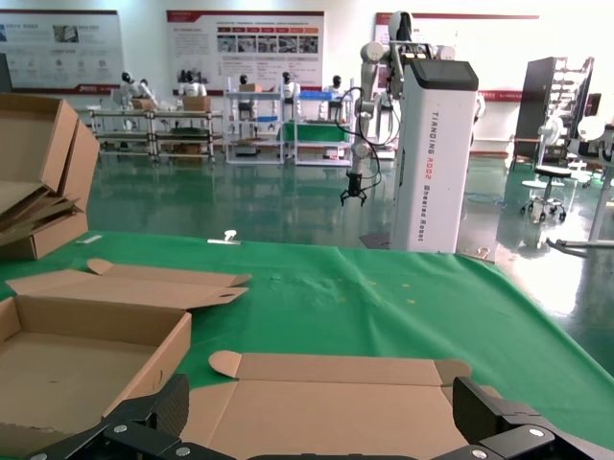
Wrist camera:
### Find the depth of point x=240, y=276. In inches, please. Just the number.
26.5

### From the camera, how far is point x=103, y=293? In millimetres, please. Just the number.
526

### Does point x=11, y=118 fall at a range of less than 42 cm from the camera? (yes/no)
No

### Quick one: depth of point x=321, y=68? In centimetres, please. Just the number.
574.7

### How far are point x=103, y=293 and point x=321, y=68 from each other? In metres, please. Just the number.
5.850

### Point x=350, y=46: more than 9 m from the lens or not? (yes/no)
No

